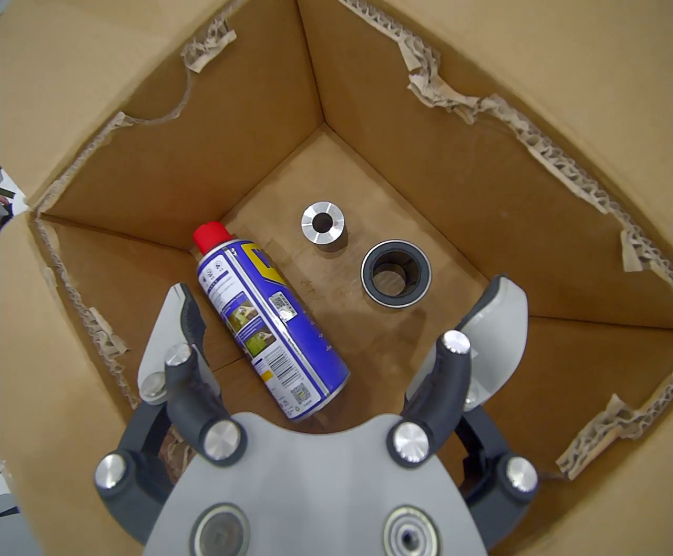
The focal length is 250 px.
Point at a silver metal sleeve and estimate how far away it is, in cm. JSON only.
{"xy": [323, 224], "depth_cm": 23.0}
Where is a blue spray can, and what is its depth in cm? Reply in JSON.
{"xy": [270, 320], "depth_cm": 20.2}
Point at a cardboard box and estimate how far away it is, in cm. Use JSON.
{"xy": [447, 174], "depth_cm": 17.1}
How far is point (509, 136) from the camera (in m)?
0.11
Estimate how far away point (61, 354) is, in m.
0.12
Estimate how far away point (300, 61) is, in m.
0.20
